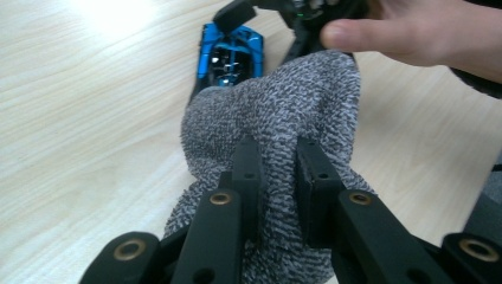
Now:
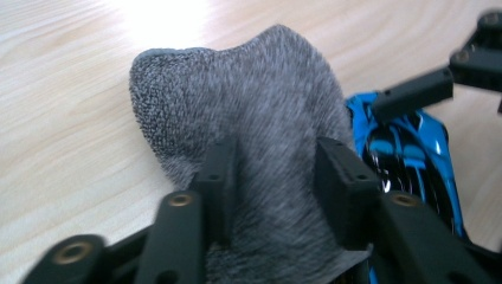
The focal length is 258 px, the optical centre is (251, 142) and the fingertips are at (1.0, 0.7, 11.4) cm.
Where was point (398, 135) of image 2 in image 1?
[234, 41]
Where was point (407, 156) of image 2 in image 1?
[236, 51]
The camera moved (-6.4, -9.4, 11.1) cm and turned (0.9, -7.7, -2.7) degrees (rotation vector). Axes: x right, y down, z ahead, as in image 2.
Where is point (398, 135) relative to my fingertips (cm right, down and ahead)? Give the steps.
In image 1: (234, 41)
Lens distortion: small
With the camera's turn undone = (234, 41) rotated by (-0.9, 7.7, 2.7) degrees = (273, 46)
Parallax in x = 273 − 398 = -125 px
Pixels from centre = 273 − 251 = 22 px
Depth = (focal length × move right − pixels from centre × move ahead) / parallax = (258 × (-6.4) − 22 × 11.1) / (-125) = (-1651.2 − 244.2) / (-125) = -1895.4 / (-125) = 15.2 cm
Right of the camera = (x − centre x) × depth / focal length = (398 − 251) × 15.2 / 258 = 8.7 cm
Down from the camera = (y − centre y) × depth / focal length = (135 − 142) × 15.2 / 258 = -0.4 cm
Offset = (right, down, depth) − fingertips = (8.7, -0.4, 15.2) − (1.0, 0.7, 11.4) = (7.7, -1.1, 3.8) cm
Would the fingertips close on that exact spot? no
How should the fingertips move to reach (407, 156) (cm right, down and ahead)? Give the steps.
In image 1: (236, 51)
Lens distortion: small
With the camera's turn undone = (236, 51) rotated by (-0.9, 7.7, 2.7) degrees = (275, 56)
Parallax in x = 275 − 407 = -132 px
Pixels from centre = 275 − 251 = 24 px
Depth = (focal length × move right − pixels from centre × move ahead) / parallax = (258 × (-6.4) − 24 × 11.1) / (-132) = (-1651.2 − 266.4) / (-132) = -1917.6 / (-132) = 14.5 cm
Right of the camera = (x − centre x) × depth / focal length = (407 − 251) × 14.5 / 258 = 8.8 cm
Down from the camera = (y − centre y) × depth / focal length = (156 − 142) × 14.5 / 258 = 0.8 cm
Offset = (right, down, depth) − fingertips = (8.8, 0.8, 14.5) − (1.0, 0.7, 11.4) = (7.8, 0.1, 3.1) cm
Would the fingertips close on that exact spot? no
